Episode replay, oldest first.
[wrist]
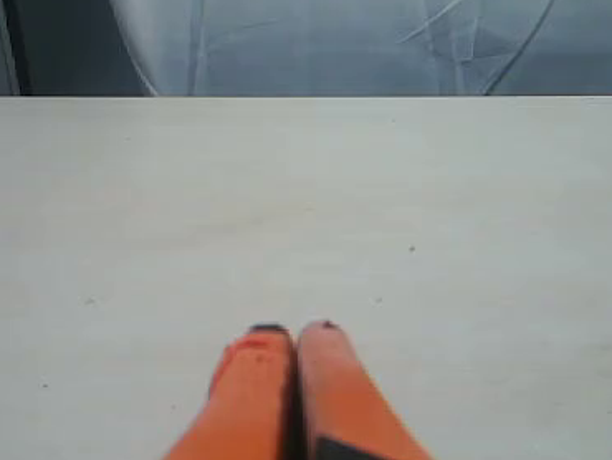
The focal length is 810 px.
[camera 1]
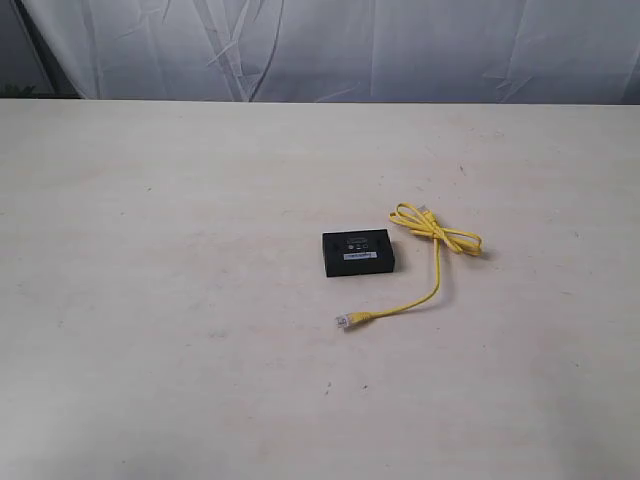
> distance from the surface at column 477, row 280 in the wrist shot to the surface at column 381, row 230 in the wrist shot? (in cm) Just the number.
7.2
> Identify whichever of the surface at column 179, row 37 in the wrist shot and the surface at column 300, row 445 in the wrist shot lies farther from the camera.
surface at column 179, row 37 in the wrist shot
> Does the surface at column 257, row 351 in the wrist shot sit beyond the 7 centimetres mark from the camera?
yes
